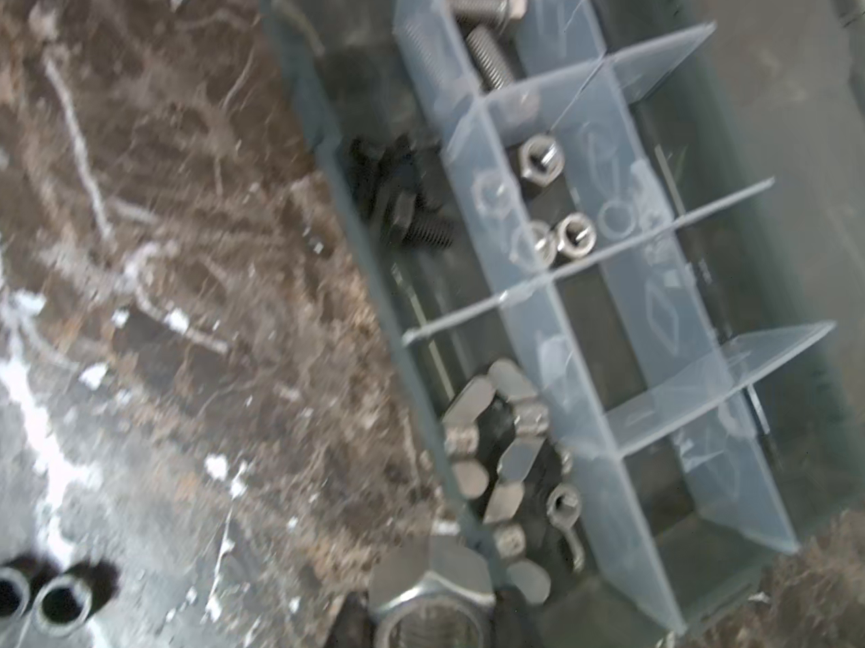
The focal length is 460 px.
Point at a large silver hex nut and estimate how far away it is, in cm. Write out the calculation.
Location: (431, 587)
Endpoints: (372, 619), (493, 604)
Apparent size = √((493 − 372)² + (619 − 604)²) = 122 px
Actual size ≈ 2.2 cm
Depth = focal length × actual size / apparent size = 460 × 2.2 / 122 = 8.3 cm
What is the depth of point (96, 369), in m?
0.20
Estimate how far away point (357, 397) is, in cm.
22.2
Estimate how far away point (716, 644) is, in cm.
25.2
